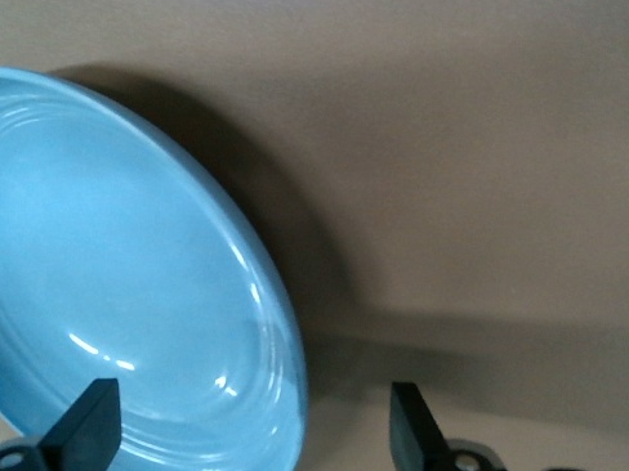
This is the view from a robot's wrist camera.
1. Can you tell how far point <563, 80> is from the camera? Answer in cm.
12 centimetres
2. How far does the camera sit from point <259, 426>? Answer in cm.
20 centimetres
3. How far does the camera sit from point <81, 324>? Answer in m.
0.22 metres
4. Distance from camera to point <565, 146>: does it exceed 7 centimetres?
Yes
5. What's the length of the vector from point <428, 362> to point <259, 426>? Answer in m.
0.08 metres
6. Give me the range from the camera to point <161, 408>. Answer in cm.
23 centimetres
